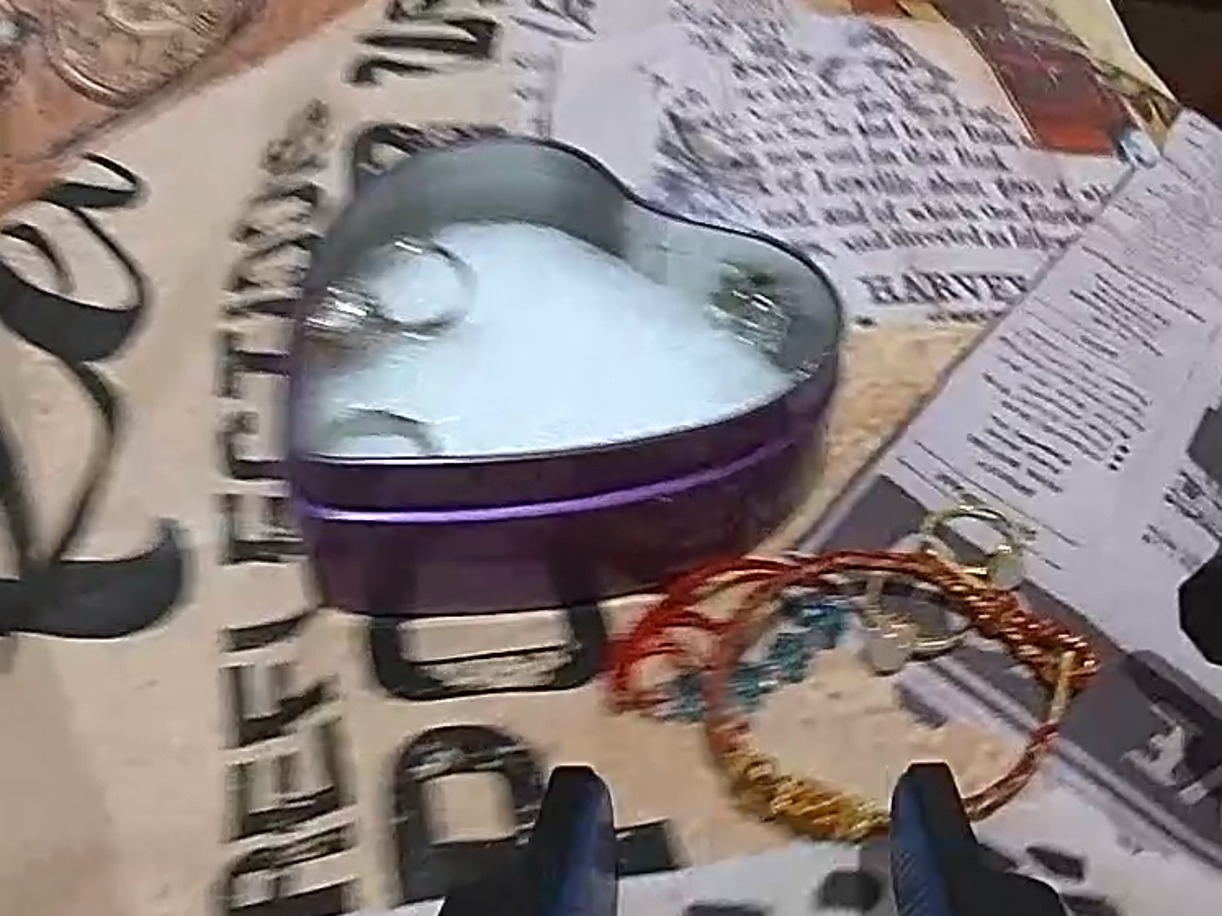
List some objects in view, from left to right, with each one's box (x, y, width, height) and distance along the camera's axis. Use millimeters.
1. purple heart-shaped tin: [288, 137, 554, 480], 143 mm
2. silver ring: [304, 237, 172, 107], 165 mm
3. silver ring: [707, 267, 86, 93], 192 mm
4. silver ring: [856, 571, 117, 105], 175 mm
5. silver ring: [911, 501, 121, 89], 187 mm

